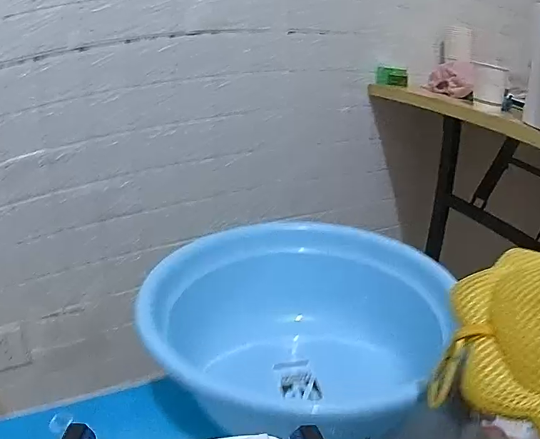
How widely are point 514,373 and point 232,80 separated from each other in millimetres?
699

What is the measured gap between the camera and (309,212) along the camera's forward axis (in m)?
0.947

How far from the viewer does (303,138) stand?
2.873 ft

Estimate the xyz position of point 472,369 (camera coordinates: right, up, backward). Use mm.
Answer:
(95, -62, -177)

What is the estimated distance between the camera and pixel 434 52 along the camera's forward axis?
962 mm

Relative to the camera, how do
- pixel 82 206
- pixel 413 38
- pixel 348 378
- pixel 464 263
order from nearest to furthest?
pixel 348 378
pixel 82 206
pixel 413 38
pixel 464 263

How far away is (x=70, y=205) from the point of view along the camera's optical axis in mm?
696

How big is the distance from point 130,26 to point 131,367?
68.3cm

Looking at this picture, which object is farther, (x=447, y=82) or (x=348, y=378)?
(x=447, y=82)

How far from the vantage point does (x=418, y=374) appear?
1.070 feet

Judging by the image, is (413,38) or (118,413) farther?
(413,38)

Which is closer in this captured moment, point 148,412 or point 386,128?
point 148,412

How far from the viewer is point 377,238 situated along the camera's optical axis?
41.4 centimetres

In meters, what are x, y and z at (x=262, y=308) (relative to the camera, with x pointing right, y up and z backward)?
(-0.007, -0.085, -0.416)

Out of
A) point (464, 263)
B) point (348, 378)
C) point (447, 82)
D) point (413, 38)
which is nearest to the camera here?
point (348, 378)

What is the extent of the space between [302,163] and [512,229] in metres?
0.457

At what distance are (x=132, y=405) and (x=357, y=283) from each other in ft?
0.781

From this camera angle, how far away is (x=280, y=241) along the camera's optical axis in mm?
431

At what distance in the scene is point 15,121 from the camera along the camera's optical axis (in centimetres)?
60.5

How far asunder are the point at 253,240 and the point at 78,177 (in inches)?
16.25

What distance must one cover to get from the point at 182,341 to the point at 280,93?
0.600 metres

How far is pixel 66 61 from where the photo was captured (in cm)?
61.7

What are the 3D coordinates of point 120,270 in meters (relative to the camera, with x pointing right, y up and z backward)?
(-0.279, -0.090, -0.780)
